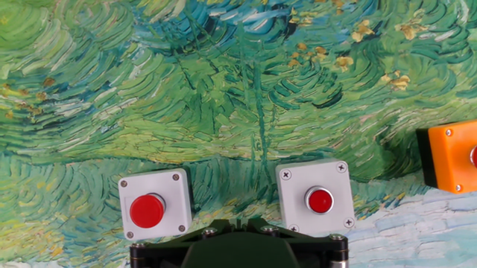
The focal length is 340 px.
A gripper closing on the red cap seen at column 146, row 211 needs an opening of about 0.035 m.
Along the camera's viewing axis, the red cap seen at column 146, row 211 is 0.350 m out.
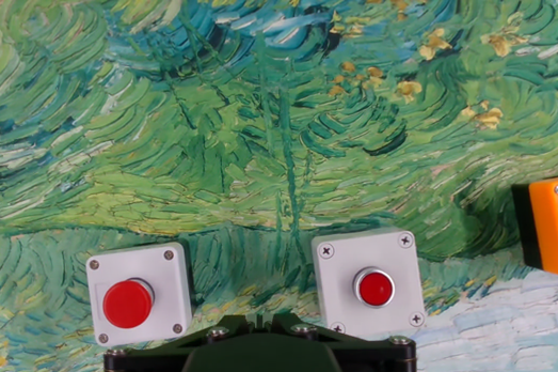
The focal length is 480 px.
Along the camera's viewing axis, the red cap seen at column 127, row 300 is 0.349 m out.
